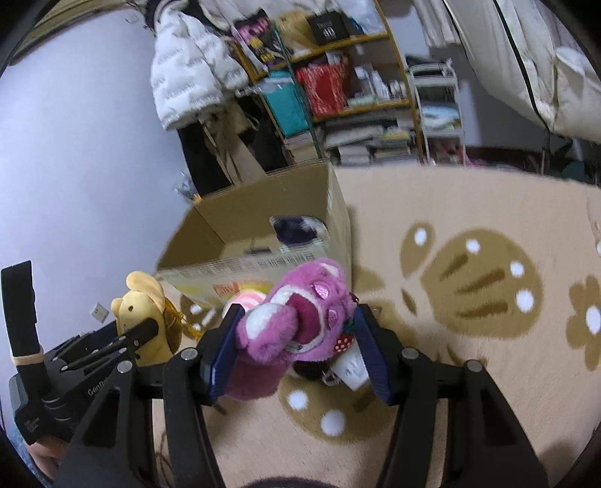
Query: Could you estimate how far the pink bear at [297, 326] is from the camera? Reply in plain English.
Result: Roughly 0.096 m.
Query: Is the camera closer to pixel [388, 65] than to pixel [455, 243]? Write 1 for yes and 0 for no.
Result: 0
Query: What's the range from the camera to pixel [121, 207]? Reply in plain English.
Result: Maybe 0.991 m.
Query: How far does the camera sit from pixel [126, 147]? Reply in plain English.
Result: That's 0.945 m.
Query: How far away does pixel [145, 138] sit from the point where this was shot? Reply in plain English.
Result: About 1.020 m.
